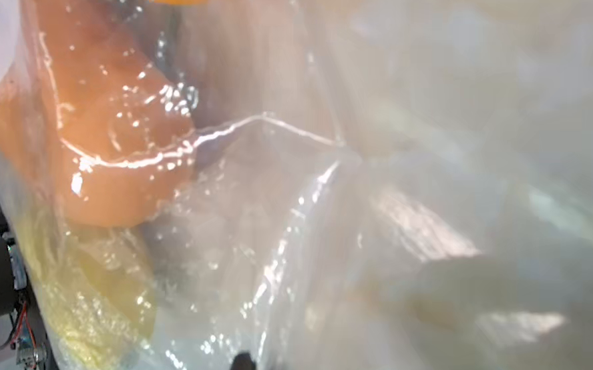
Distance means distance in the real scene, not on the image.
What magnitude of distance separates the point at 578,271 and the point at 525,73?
33 millimetres

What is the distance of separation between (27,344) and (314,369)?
367mm

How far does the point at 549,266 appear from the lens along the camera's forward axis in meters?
0.086

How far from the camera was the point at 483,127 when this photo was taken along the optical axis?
89 mm

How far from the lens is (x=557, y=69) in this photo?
0.078m

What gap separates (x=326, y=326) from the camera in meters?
0.130

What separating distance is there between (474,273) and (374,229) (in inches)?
0.97

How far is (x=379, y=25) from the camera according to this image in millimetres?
101

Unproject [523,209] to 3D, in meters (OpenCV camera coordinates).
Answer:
(0.042, 0.004, 0.087)

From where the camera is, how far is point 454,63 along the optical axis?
0.299ft

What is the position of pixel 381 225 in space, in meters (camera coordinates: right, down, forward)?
(0.020, 0.008, 0.111)

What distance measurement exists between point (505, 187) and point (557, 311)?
2.2 cm

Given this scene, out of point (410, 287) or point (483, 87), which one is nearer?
point (483, 87)

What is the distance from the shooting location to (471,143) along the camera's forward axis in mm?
92

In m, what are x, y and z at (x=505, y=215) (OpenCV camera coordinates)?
(0.040, 0.005, 0.090)

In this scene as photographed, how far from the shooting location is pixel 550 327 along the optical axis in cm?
8.8

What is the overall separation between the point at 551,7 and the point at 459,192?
0.036m

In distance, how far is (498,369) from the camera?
9.7 cm

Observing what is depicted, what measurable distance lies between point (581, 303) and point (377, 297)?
0.044 metres
